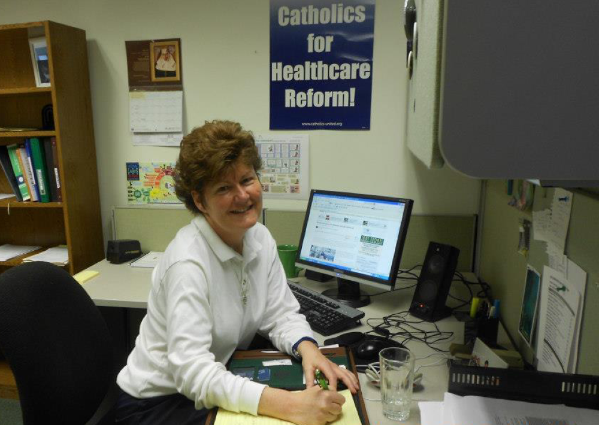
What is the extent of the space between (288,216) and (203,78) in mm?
808

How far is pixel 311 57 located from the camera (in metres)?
2.04

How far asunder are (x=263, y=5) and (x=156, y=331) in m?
1.58

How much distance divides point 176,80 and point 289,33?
2.00ft

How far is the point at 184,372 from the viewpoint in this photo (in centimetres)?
103

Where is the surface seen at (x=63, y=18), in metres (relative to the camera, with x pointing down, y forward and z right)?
(-0.99, 2.22, -1.21)

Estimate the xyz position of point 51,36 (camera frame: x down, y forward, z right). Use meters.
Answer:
(-0.79, 1.96, -1.12)

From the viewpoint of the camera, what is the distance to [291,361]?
1.21 m

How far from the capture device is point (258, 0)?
2.05 meters

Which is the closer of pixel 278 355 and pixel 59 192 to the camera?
pixel 278 355

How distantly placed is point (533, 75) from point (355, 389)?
84 centimetres

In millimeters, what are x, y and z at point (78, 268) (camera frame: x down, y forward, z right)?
(280, 2172, -1107)

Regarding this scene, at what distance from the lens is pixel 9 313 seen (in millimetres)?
1032

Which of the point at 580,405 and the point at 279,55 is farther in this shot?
the point at 279,55

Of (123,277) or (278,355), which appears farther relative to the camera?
(123,277)

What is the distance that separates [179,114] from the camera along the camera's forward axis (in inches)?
86.2

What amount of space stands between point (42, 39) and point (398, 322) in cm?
212

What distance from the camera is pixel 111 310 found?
2.24 m

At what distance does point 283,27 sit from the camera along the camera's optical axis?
2037 mm

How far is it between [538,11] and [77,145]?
7.11 ft

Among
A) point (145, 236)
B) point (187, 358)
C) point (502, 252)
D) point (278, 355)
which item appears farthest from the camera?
point (145, 236)

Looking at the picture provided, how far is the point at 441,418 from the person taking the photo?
92cm

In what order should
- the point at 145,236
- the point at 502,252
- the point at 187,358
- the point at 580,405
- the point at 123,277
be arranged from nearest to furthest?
the point at 580,405, the point at 187,358, the point at 502,252, the point at 123,277, the point at 145,236
